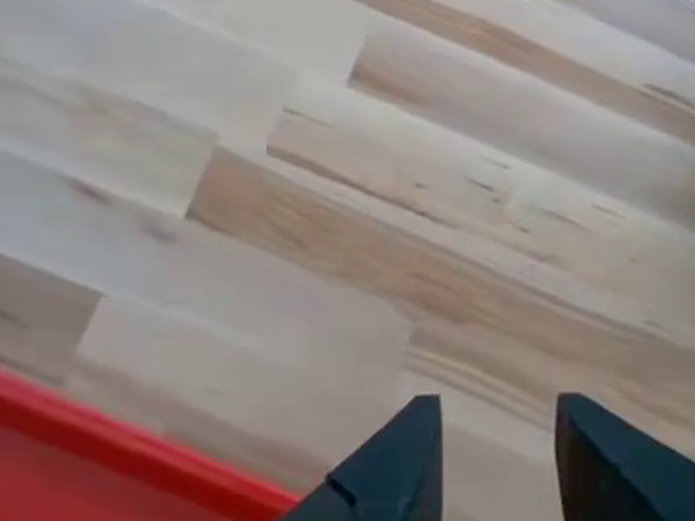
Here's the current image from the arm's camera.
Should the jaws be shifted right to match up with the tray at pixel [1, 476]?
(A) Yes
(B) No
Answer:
(B)
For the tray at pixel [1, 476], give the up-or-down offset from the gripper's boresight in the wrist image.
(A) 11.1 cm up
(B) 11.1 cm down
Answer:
(B)
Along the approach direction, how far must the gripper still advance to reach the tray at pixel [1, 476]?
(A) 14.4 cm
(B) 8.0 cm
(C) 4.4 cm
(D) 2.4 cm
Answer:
(A)
